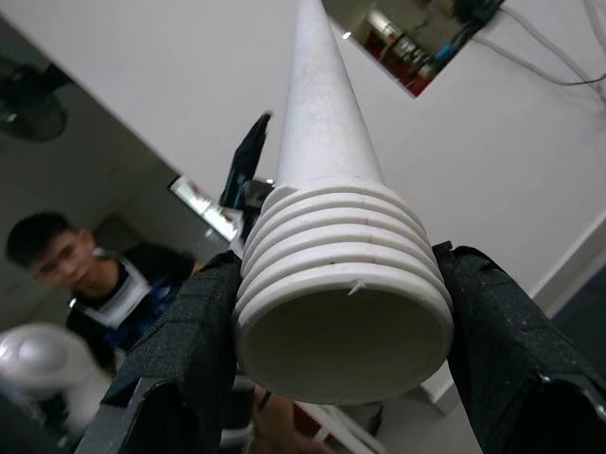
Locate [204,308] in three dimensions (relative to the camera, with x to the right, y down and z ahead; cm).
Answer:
(-1.9, 1.6, 7.2)

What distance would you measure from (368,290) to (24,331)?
36.8 centimetres

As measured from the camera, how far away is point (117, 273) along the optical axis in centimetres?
102.4

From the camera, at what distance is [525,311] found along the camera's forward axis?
0.220 feet

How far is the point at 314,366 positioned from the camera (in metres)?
0.088

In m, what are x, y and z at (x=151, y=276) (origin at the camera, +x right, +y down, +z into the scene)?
(-0.429, 0.146, 1.064)

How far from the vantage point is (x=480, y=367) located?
0.071 metres

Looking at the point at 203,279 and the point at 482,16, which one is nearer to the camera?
the point at 203,279

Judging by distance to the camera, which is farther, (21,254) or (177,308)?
(21,254)

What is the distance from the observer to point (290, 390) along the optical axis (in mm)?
86

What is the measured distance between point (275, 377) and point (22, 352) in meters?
0.327

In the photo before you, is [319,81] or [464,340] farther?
[319,81]

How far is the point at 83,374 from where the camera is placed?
1.106 feet

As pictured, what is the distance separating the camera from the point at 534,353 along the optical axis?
0.060 meters

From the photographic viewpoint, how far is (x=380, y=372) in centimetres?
8.7

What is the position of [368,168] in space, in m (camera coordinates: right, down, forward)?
(0.018, -0.016, 0.109)

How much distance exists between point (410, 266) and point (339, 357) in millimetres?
31

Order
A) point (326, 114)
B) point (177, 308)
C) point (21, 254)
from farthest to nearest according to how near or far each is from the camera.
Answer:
point (21, 254) → point (326, 114) → point (177, 308)

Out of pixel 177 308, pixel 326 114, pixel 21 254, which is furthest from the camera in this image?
pixel 21 254

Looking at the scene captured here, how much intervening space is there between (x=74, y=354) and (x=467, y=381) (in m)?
0.367

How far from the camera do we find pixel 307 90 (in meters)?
0.159

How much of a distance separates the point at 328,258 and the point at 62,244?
1.053 meters
